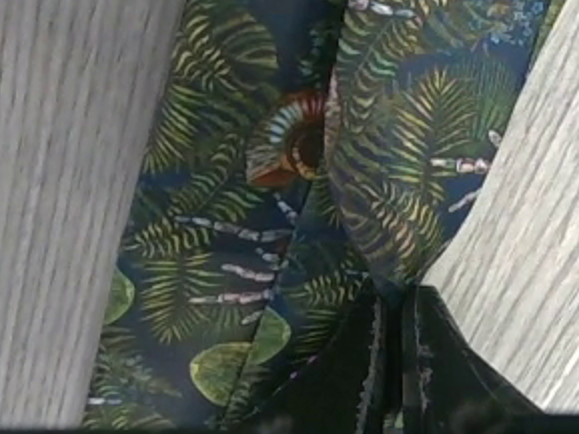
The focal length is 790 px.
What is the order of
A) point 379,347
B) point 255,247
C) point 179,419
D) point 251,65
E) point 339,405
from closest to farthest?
point 339,405 → point 379,347 → point 251,65 → point 255,247 → point 179,419

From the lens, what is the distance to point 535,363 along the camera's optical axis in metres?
0.169

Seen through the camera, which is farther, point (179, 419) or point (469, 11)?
point (179, 419)

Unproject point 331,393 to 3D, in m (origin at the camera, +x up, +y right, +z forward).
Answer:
(-0.020, 0.005, 0.091)

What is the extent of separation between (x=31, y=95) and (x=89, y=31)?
16mm

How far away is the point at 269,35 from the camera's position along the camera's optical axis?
0.417 ft

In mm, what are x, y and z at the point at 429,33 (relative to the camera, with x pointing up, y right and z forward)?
(28, 22, 119)

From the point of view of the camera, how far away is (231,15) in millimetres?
126

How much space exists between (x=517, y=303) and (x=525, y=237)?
0.016 meters

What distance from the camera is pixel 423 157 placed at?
12.8 centimetres

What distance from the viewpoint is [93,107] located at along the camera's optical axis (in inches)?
5.55

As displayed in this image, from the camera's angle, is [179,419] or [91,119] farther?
[179,419]

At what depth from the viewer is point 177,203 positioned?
14.6 cm

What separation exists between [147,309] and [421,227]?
0.059 m

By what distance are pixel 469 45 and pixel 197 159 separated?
51 mm

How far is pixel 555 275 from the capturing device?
15.7 centimetres

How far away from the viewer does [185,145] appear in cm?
14.0

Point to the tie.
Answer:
[377,51]
